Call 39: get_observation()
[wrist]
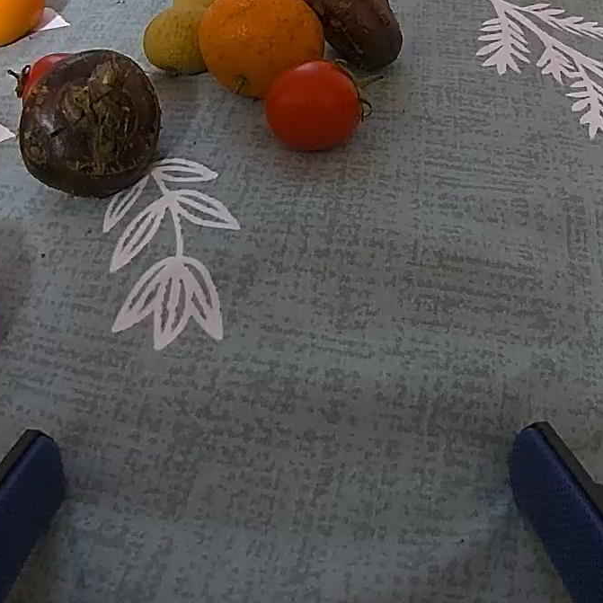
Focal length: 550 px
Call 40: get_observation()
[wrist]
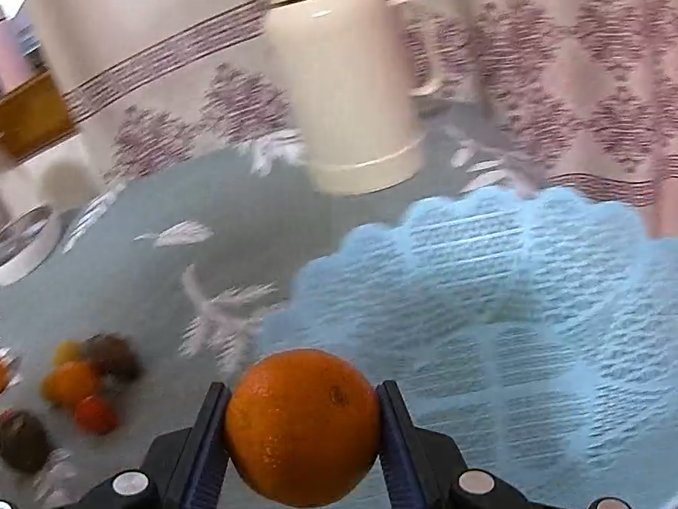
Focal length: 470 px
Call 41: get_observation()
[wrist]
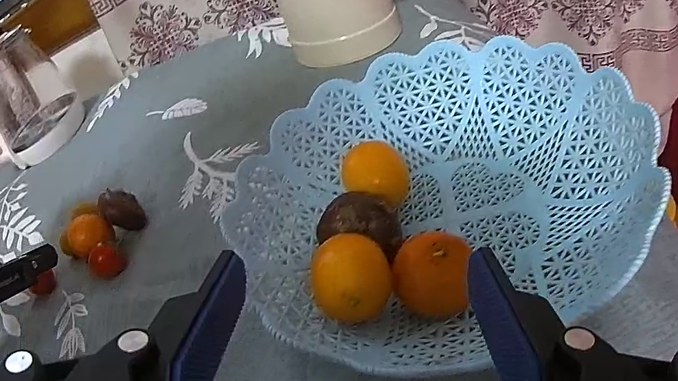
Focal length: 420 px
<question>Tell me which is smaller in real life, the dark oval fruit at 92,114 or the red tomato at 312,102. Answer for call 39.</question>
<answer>the red tomato</answer>
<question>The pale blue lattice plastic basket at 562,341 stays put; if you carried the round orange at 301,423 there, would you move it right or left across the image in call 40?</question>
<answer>right</answer>
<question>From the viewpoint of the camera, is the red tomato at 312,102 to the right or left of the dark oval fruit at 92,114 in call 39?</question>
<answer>right</answer>
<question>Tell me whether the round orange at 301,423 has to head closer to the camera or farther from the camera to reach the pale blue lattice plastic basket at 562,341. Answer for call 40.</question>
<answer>farther</answer>
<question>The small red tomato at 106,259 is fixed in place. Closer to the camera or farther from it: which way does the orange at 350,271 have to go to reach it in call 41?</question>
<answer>farther</answer>
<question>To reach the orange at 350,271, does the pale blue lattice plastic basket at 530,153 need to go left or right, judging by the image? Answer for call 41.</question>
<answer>left</answer>
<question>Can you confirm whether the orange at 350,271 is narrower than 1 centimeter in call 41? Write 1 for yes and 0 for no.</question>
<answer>0</answer>
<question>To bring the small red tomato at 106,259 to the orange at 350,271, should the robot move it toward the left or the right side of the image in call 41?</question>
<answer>right</answer>
